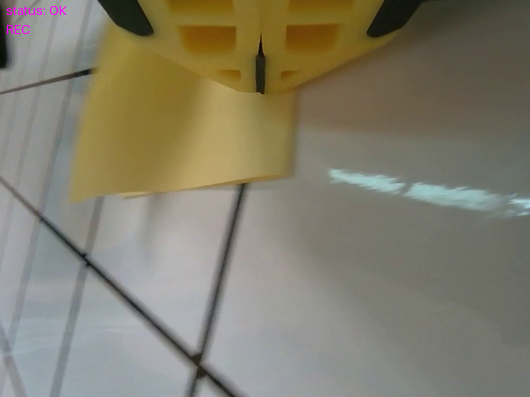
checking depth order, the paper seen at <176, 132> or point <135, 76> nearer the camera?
The closer one is the paper seen at <176, 132>.

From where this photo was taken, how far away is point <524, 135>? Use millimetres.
It's about 54 millimeters away.

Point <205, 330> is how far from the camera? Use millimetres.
I'd estimate 98 millimeters.

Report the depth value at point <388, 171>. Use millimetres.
Its depth is about 68 millimeters.

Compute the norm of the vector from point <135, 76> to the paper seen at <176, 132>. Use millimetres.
Roughly 47 millimeters.

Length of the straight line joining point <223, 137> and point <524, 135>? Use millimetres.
Just about 73 millimeters.

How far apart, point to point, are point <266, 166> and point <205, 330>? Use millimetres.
Close to 50 millimeters.

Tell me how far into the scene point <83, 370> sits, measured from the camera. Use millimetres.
150 millimeters from the camera.

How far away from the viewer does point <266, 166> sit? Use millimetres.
Point <266, 166> sits about 91 millimeters away.

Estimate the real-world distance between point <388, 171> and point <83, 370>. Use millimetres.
~155 millimeters

